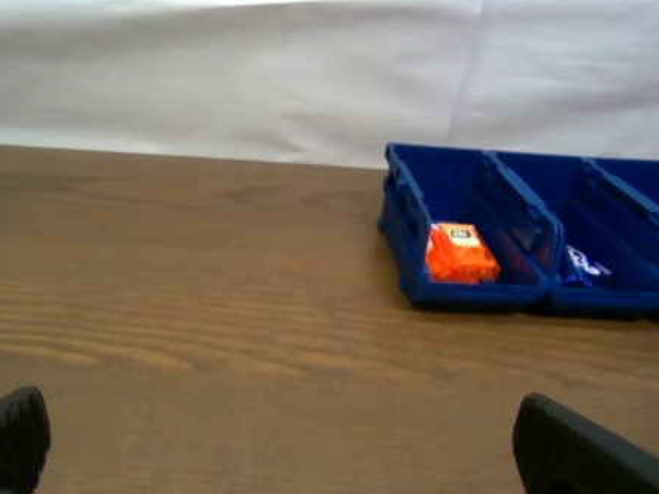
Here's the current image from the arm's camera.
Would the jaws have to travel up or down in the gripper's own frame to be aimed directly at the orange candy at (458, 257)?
down
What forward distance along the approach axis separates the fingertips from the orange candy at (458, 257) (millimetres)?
272
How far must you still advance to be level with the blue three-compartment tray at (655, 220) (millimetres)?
287
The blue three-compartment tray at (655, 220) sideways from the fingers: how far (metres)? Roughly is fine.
0.28 right
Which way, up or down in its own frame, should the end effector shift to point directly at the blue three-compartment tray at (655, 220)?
down
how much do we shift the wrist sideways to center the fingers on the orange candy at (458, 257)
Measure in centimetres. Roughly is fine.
13 right
